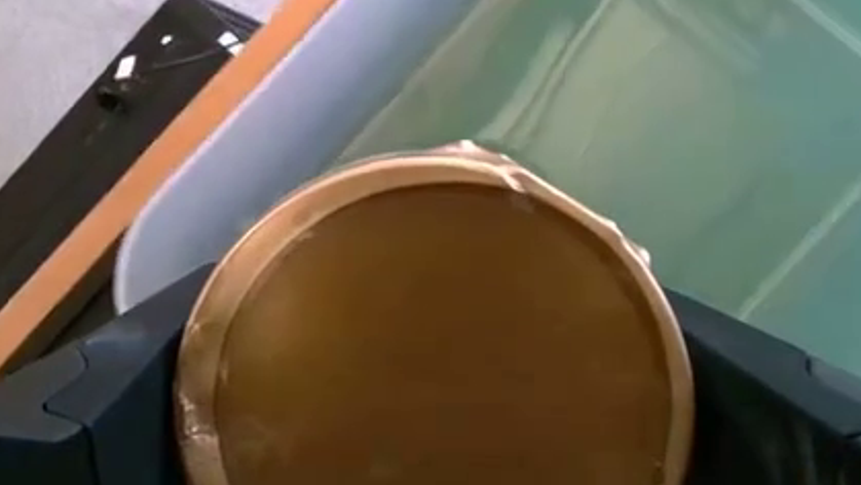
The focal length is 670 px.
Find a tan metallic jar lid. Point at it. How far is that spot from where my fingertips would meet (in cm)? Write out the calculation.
Where the fingertips would meet: at (404, 303), depth ≈ 11.0 cm
Tan metallic jar lid: at (434, 383), depth ≈ 8.5 cm
Ahead = object depth - fingertip depth = 8.5 - 11.0 = -2.5 cm
Right of the fingertips ≈ 0.2 cm
Down from the fingertips ≈ 0.6 cm
Total distance = √(ahead² + right² + down²) = √((-2.5)² + 0.2² + 0.6²) = 2.6 cm
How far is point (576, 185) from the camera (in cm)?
19.6
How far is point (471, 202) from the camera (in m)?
0.085
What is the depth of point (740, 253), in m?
0.191
